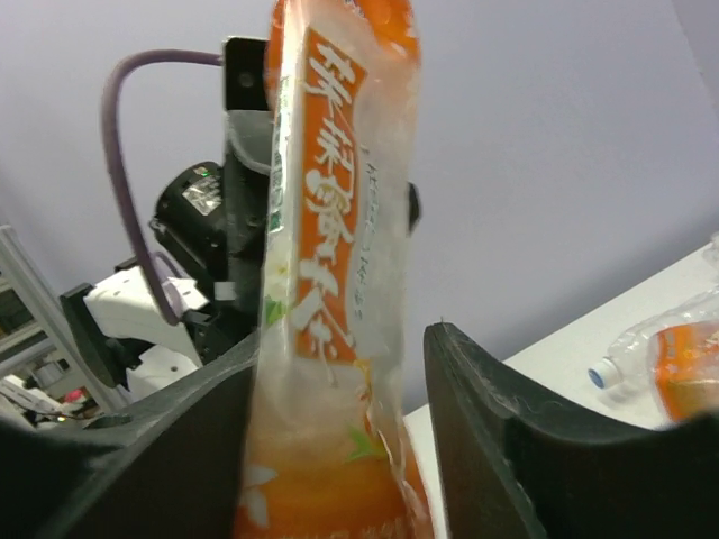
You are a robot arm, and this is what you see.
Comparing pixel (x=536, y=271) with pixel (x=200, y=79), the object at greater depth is pixel (x=536, y=271).
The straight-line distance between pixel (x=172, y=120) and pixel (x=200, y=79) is 7.0 centimetres.
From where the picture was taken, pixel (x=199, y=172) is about 31.7 centimetres away.
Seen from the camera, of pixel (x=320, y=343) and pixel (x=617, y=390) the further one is pixel (x=617, y=390).
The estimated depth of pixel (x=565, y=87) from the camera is 73.1 centimetres.
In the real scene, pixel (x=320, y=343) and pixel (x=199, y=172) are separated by 24.6 centimetres, point to point.
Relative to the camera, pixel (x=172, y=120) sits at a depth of 68.7 centimetres.
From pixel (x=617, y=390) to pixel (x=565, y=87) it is 45.2 centimetres.
